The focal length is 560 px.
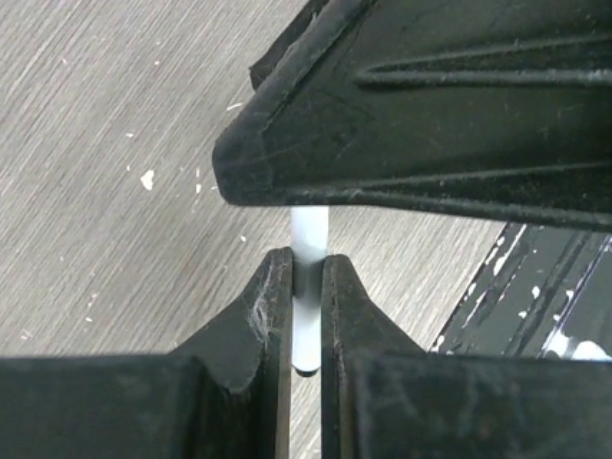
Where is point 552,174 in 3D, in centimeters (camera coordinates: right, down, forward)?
(4.2, -0.9, 9.4)

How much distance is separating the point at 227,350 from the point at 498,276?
288 mm

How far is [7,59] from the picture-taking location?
12.03 inches

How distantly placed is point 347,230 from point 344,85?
242 millimetres

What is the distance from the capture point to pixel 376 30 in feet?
0.28

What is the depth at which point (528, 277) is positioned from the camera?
0.34 metres

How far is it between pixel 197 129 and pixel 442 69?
25.1cm

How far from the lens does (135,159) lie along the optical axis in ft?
1.03

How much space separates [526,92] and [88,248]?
273mm

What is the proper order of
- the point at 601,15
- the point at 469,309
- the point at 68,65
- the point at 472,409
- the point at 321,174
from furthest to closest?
the point at 469,309 → the point at 68,65 → the point at 321,174 → the point at 601,15 → the point at 472,409

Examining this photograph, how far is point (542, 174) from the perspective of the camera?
9.4 cm

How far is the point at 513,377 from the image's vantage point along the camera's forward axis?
36 millimetres

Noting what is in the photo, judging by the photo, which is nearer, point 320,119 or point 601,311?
point 320,119

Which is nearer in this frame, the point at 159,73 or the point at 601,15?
the point at 601,15

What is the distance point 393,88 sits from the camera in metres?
0.09

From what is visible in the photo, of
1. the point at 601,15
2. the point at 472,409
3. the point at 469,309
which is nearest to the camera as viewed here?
the point at 472,409

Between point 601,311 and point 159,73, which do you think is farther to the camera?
point 601,311

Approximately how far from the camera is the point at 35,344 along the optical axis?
0.30 metres

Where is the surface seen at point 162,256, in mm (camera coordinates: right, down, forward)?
(-80, 15, 316)

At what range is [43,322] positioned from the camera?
1.004ft

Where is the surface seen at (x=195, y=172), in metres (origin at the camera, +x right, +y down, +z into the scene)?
(-0.063, -0.032, 0.319)

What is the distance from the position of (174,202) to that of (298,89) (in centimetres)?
23.8

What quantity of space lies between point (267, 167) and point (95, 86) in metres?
0.25
